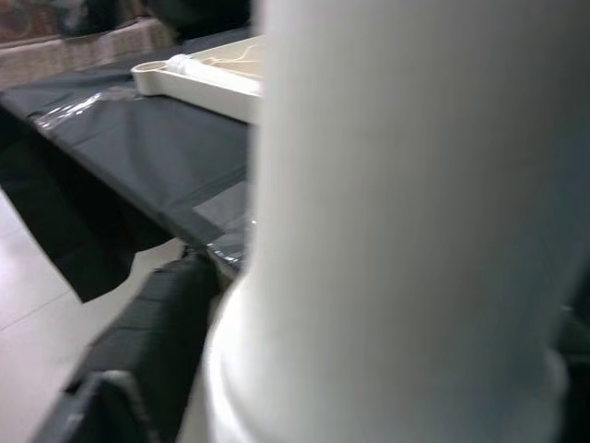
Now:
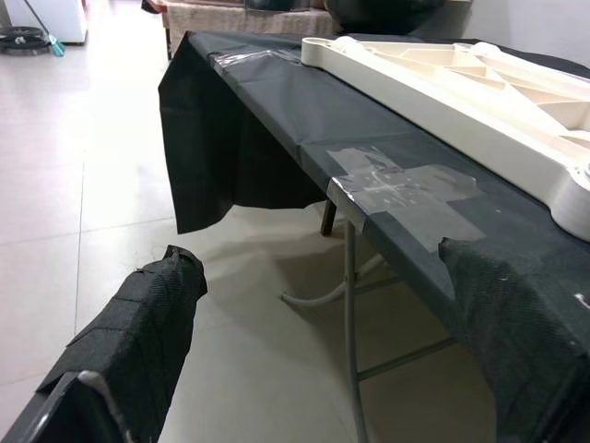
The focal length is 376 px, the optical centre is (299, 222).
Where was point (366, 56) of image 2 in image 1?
[205, 72]
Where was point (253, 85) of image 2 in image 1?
[90, 144]
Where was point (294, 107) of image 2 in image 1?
[145, 159]
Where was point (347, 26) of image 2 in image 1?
[183, 30]
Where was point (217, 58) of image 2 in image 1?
[39, 120]
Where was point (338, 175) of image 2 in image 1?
[214, 239]
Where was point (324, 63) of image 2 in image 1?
[166, 89]
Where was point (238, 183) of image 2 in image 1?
[129, 232]
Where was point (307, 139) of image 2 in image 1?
[169, 200]
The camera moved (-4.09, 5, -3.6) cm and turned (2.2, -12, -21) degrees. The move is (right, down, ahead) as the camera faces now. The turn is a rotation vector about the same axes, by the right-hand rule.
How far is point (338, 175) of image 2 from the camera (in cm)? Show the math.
In image 1: (214, 239)
Lens distortion: small
Without the rotation = (214, 239) rotated by (-2.2, 12, 21) degrees = (289, 236)
Shift in y = 236 - 175 = 61 px
Pixels from centre = 236 - 222 = 14 px
Depth = (focal length * move down - pixels from centre * move ahead) / shift = (376 * 5 - 14 * (-3.6)) / 61 = (1880 - (-50.4)) / 61 = 1930.4 / 61 = 31.6 cm
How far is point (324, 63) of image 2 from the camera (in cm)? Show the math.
In image 1: (166, 89)
Lens distortion: small
Without the rotation = (166, 89) rotated by (-2.2, 12, 21) degrees = (299, 86)
Shift in x = 299 - 324 = -25 px
Pixels from centre = 299 - 299 = 0 px
Depth = (focal length * move right - pixels from centre * move ahead) / shift = (376 * (-4.09) - 0 * (-3.6)) / (-25) = (-1537.84 - 0) / (-25) = -1537.84 / (-25) = 61.5 cm
